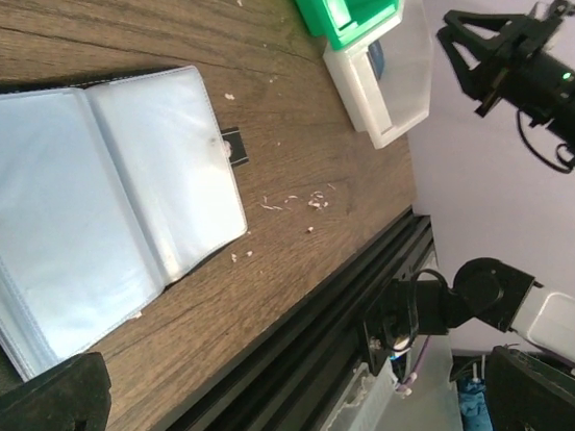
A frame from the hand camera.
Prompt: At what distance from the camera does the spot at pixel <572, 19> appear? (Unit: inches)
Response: 23.3 inches

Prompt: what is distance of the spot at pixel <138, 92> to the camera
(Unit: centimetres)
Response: 18.9 centimetres

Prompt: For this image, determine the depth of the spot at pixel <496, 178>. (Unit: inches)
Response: 26.8 inches

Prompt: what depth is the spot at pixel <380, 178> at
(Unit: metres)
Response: 0.530 metres

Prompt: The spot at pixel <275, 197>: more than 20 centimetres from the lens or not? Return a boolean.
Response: true

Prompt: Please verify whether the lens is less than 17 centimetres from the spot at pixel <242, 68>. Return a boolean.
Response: false

